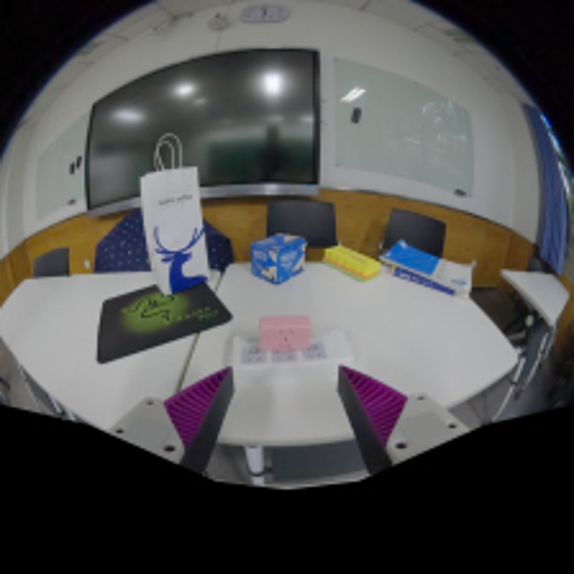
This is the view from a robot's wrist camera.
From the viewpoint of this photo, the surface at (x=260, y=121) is 1.13 meters away.
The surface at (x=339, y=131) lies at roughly 1.27 meters from the camera.
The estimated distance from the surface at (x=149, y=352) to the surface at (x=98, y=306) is 0.28 meters.
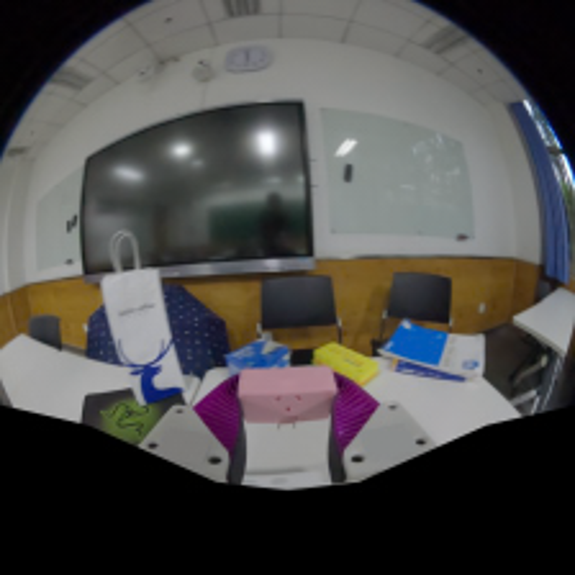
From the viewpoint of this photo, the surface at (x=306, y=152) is 1.24 meters away.
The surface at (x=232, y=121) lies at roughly 1.16 meters from the camera.
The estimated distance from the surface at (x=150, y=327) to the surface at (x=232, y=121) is 1.42 meters.
